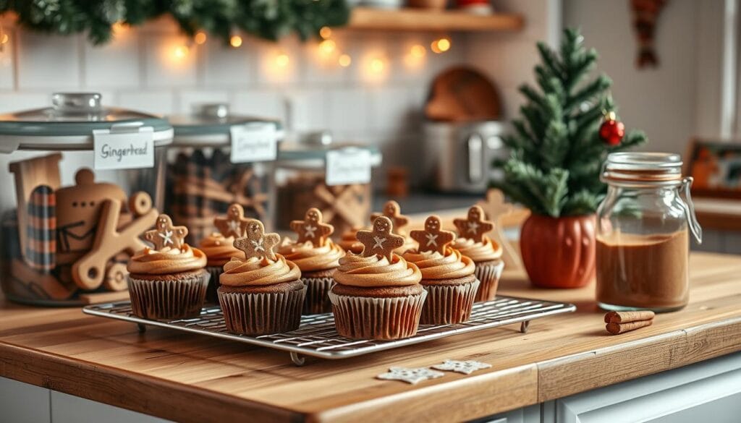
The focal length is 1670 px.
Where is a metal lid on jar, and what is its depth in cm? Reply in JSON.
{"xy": [213, 125], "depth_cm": 155.9}
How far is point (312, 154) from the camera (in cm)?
176.2
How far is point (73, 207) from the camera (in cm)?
140.0
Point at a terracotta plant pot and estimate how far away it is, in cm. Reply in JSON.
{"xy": [559, 250], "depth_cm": 147.2}
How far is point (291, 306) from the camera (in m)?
1.227
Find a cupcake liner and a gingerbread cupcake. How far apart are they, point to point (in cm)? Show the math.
Cupcake liner: pixel (377, 316), depth ≈ 119.0 cm
Gingerbread cupcake: pixel (378, 289), depth ≈ 119.9 cm
Offset in the image plane ≈ 1.9 cm
Depth offset = 119.9 - 119.0 = 0.9 cm
Total distance = √(offset in the image plane² + depth offset²) = √(1.9² + 0.9²) = 2.1 cm
